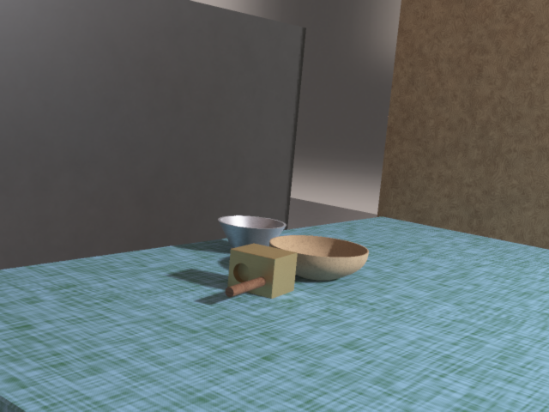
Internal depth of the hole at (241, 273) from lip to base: 0.4 in
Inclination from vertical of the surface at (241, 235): 30°
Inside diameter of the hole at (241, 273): 0.9 in
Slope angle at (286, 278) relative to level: 90°
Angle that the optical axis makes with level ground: 9°
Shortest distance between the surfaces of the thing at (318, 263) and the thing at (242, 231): 0.9 in
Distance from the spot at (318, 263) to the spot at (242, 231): 6.3 in
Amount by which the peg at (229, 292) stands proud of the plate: 2.6 in
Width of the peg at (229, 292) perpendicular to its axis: 0.4 in
